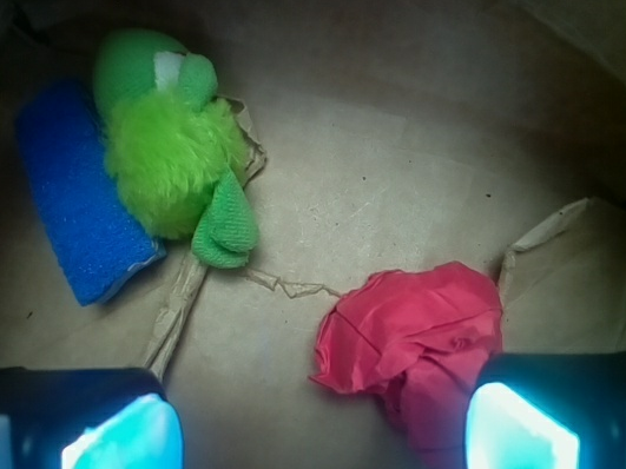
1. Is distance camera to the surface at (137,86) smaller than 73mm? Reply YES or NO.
NO
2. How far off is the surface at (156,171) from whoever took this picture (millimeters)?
roughly 101mm
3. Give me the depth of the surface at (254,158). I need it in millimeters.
roughly 141mm
